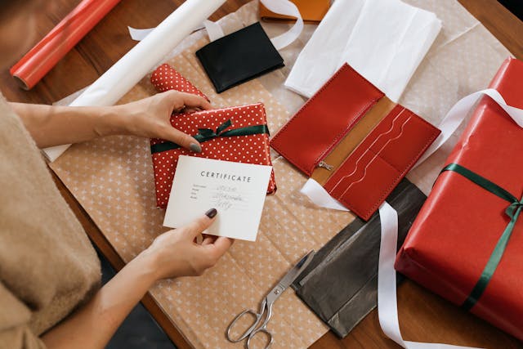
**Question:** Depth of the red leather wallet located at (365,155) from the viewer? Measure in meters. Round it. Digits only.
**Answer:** 1.01

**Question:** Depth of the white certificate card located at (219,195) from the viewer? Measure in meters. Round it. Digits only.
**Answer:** 0.93

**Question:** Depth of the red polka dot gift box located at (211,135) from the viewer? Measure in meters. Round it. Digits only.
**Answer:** 0.96

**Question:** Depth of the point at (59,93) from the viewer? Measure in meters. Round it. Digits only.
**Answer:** 1.04

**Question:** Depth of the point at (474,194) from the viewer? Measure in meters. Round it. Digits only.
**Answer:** 0.92

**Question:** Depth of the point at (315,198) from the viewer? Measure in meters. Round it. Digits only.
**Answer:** 0.99

